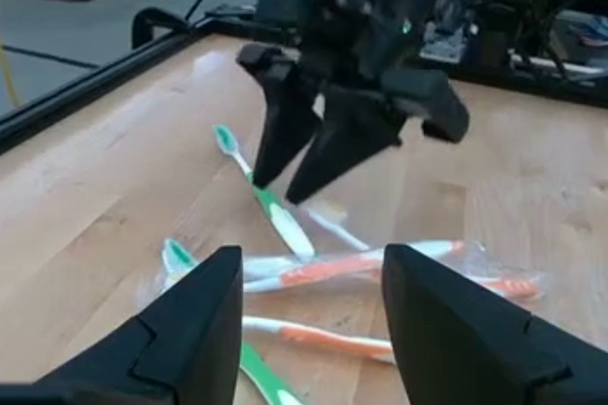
What distance is the toothbrush at (282, 219) from the camera at?
Options: 82.9 cm | 38.7 cm | 26.5 cm | 56.7 cm
38.7 cm
